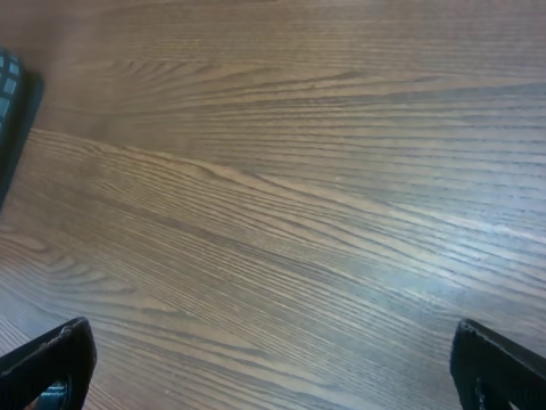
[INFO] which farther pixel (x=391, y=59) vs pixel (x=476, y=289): Pixel (x=391, y=59)
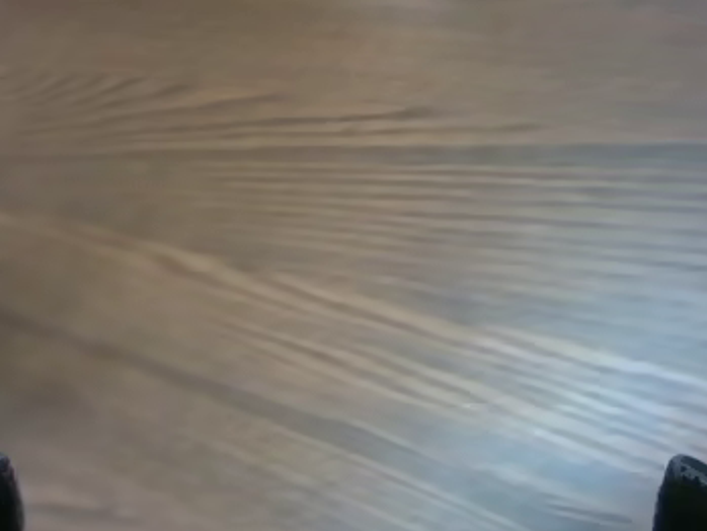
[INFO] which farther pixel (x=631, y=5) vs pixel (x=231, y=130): Pixel (x=231, y=130)
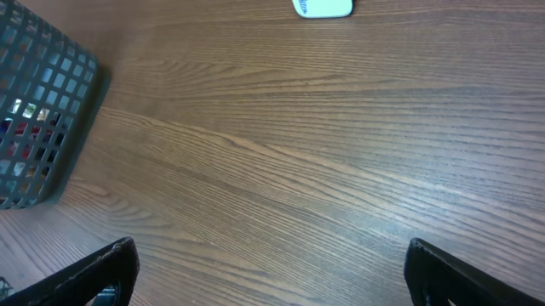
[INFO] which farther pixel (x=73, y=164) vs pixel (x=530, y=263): Pixel (x=73, y=164)
